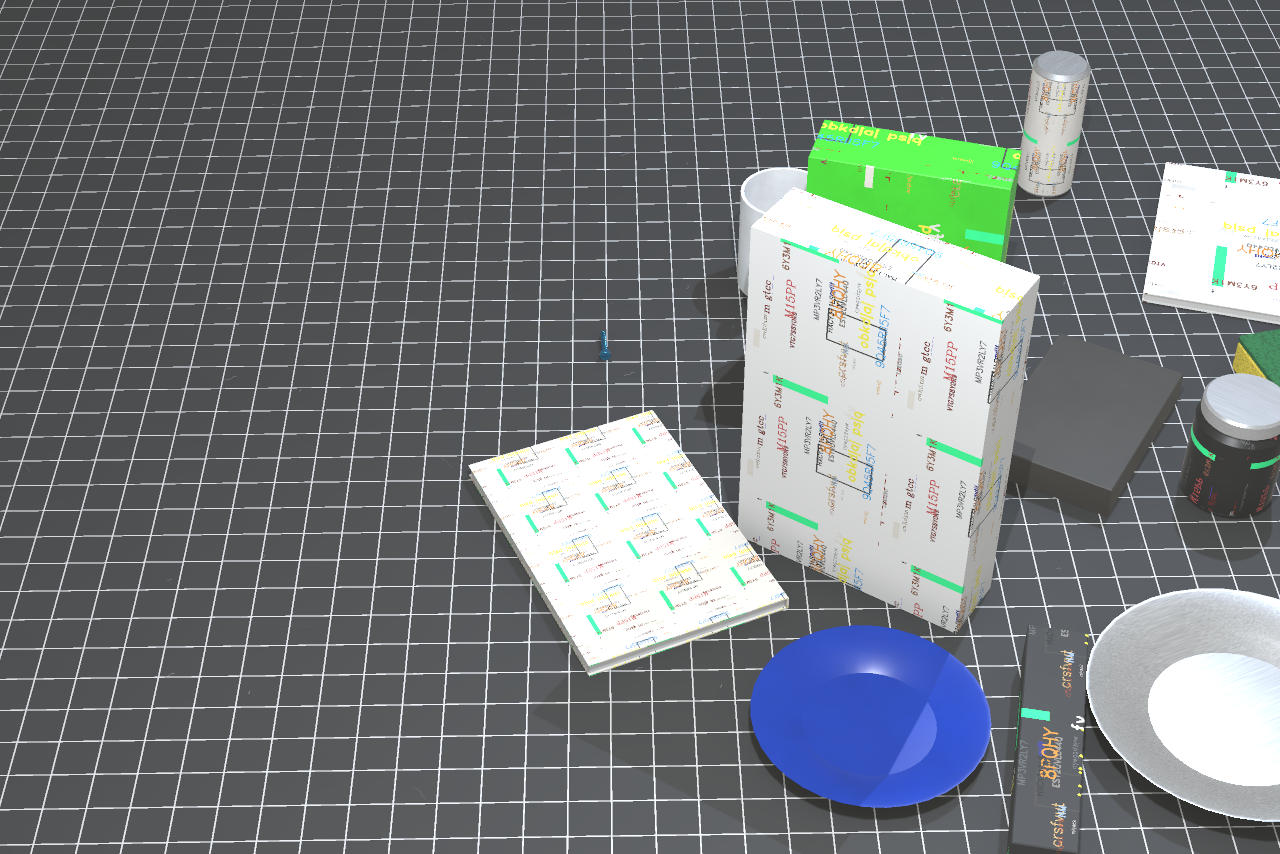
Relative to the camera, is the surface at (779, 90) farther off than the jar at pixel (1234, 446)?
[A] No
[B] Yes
B

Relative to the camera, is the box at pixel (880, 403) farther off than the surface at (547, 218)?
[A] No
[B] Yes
A

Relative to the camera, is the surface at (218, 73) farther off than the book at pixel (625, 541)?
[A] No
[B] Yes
B

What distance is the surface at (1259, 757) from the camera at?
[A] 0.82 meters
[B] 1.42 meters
B

